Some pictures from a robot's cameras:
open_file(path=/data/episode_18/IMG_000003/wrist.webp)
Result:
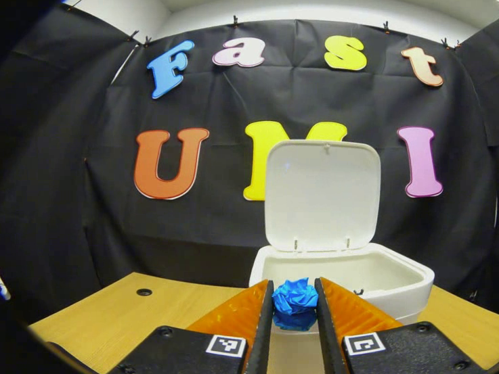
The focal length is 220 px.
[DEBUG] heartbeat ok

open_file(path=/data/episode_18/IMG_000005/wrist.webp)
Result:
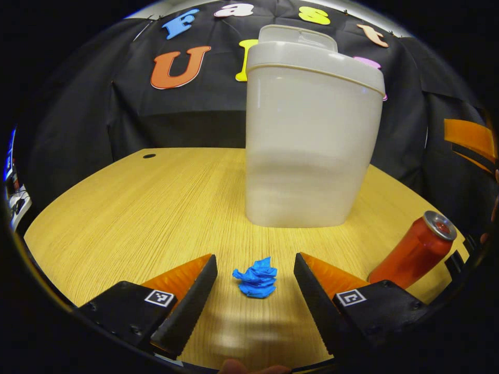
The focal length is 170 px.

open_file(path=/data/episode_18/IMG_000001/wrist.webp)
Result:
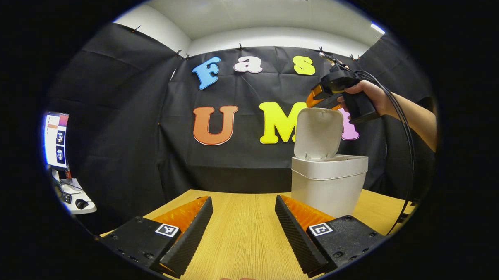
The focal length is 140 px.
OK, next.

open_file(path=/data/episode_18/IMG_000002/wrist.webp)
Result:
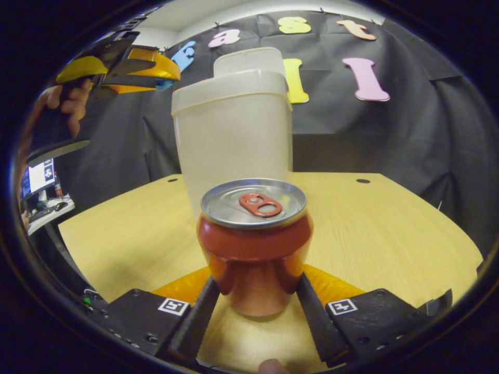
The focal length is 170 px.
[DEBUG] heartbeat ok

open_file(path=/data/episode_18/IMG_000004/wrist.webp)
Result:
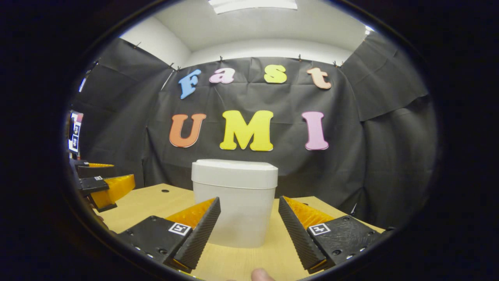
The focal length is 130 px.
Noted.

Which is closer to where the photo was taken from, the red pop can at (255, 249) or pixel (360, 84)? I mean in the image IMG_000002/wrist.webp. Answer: red pop can at (255, 249)
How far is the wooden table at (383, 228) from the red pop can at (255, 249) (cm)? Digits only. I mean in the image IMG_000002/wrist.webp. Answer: 30.3
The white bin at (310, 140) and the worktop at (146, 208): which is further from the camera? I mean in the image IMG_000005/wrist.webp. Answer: worktop
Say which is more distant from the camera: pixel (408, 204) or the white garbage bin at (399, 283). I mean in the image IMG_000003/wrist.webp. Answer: pixel (408, 204)
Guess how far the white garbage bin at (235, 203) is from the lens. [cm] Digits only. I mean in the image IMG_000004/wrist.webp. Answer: 24.1
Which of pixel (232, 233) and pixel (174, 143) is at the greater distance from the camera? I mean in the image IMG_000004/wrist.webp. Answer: pixel (174, 143)
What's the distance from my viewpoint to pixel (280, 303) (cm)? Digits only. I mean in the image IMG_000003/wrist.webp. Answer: 11.6
